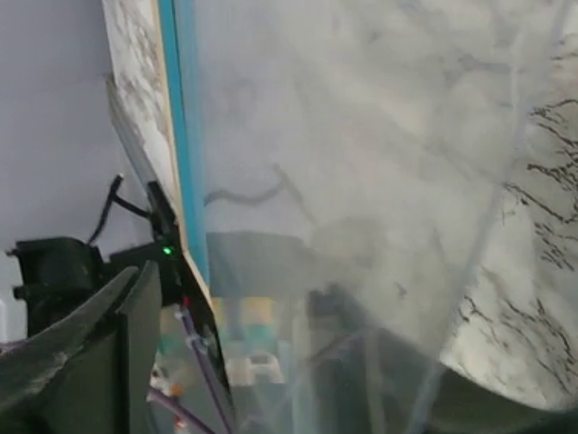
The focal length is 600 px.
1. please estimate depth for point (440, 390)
8.2 centimeters
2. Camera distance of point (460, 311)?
17.9 centimeters
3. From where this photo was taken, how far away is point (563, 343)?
14.4 centimeters
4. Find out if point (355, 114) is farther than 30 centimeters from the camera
no
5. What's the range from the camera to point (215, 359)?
53.2 centimeters
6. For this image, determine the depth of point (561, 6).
11.9 centimeters
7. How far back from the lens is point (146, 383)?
13.9 centimeters
